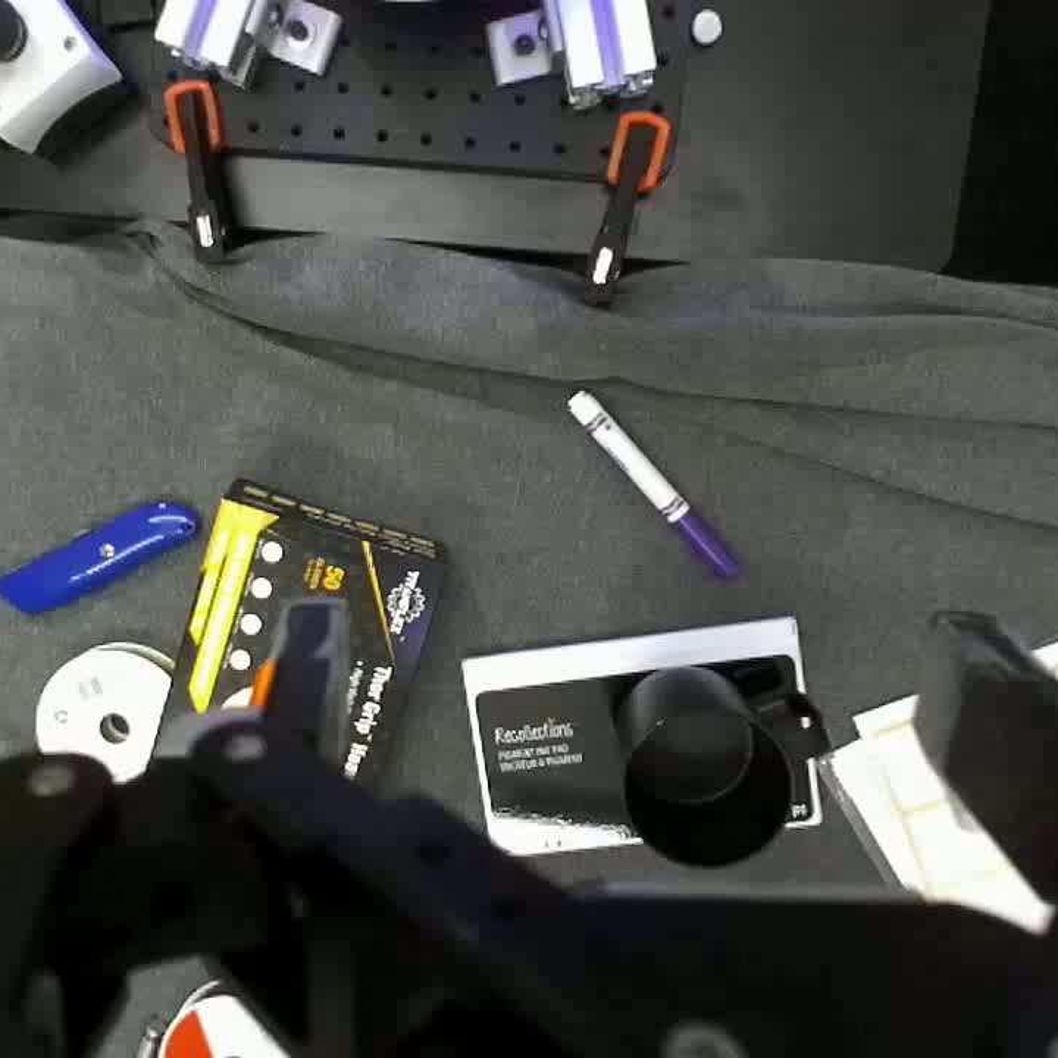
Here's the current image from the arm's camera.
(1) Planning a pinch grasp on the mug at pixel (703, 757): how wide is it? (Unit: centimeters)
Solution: 9.2 centimeters.
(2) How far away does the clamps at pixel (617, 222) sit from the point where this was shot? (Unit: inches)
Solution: 23.8 inches.
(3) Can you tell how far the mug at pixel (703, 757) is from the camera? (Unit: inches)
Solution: 23.7 inches.
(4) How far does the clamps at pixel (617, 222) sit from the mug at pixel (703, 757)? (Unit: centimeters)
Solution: 30.4 centimeters.
